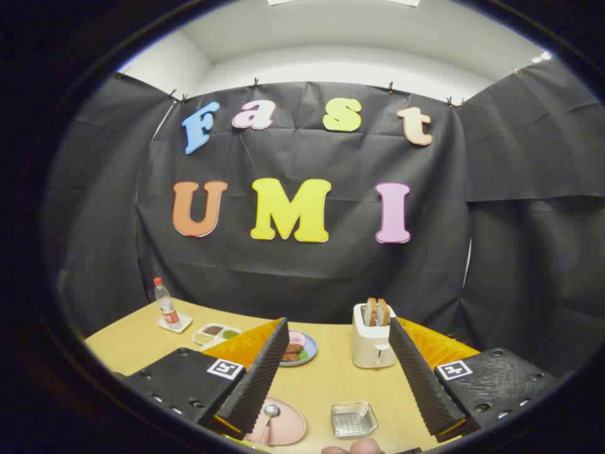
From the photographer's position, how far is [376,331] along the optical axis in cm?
41.2

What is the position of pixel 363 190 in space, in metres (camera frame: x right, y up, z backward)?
(0.273, 0.192, -0.886)

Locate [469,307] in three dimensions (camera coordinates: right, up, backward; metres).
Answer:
(0.747, -0.438, -0.626)

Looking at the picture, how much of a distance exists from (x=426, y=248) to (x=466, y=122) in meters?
0.846

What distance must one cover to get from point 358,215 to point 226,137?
860 mm

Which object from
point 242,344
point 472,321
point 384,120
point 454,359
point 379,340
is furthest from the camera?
point 384,120

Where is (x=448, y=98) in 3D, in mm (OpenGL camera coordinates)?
(888, 1016, -794)

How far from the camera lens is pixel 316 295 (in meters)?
0.844

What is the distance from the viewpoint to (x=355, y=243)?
854 millimetres

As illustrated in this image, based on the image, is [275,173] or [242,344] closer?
[242,344]

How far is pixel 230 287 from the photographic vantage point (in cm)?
87.0

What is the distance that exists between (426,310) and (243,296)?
866mm

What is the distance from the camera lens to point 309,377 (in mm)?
399

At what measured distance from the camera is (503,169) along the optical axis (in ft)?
1.572

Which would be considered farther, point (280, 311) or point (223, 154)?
point (223, 154)

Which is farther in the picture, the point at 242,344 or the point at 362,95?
the point at 362,95

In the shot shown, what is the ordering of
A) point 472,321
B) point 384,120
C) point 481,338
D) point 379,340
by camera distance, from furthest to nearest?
point 384,120
point 472,321
point 481,338
point 379,340

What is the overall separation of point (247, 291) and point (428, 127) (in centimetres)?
136.2

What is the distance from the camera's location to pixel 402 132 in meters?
0.881

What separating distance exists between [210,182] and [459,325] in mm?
1501

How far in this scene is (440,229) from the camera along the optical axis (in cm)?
77.3

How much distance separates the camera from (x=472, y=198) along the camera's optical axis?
697mm

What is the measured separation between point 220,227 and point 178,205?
1.026 ft
